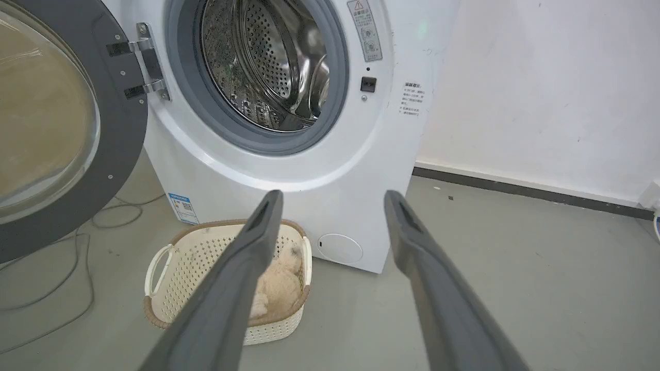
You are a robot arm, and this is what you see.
Depth of pixel 558,139 from the viewer? Round it.
Answer:
I'd estimate 82 cm.
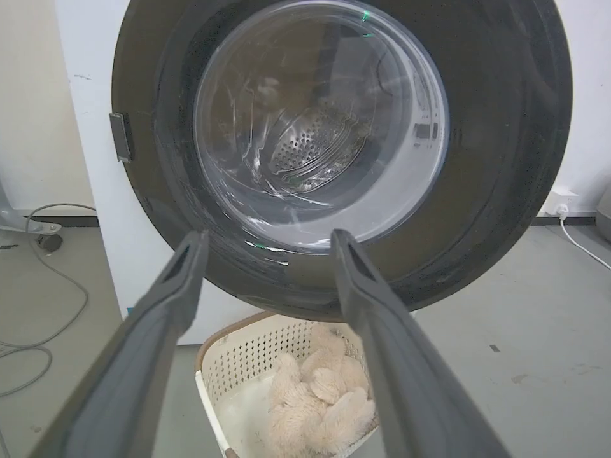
Depth of pixel 343,57 from the viewer? Round it.
Answer:
I'd estimate 44 cm.
